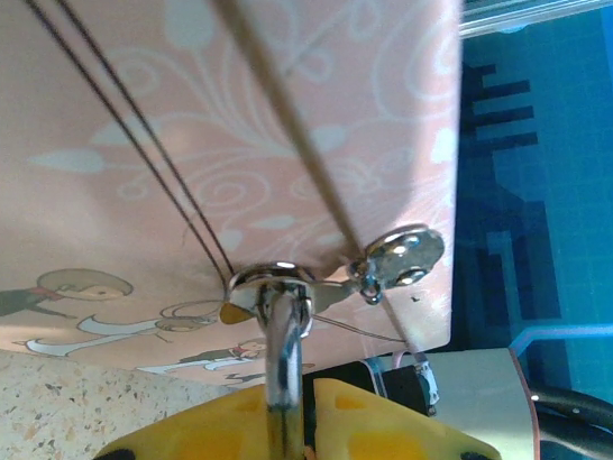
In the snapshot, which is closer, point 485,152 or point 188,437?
point 188,437

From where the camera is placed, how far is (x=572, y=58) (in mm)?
686

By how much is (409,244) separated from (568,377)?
67.6cm

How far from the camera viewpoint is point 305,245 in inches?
2.85

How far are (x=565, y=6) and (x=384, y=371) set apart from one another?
729 mm

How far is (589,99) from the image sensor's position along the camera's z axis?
66.9cm

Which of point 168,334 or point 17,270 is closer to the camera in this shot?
point 17,270

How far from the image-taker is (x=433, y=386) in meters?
0.215

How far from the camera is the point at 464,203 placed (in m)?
0.697

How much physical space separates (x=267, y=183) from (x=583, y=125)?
2.475 ft

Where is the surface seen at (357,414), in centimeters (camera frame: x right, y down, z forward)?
(0.9, 3.1, 7.3)

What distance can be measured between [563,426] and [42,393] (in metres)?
0.554

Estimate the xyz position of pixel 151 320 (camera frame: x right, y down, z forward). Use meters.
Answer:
(-0.037, 0.021, 0.101)

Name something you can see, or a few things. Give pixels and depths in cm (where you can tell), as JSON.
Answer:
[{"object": "metal hasp", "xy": [272, 279], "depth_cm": 7.6}, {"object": "pink tin", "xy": [211, 122]}]

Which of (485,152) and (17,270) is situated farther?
(485,152)

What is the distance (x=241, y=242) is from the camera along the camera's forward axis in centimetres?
6.9

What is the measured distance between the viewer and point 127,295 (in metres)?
0.085

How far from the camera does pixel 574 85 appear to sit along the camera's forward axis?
67.9 centimetres
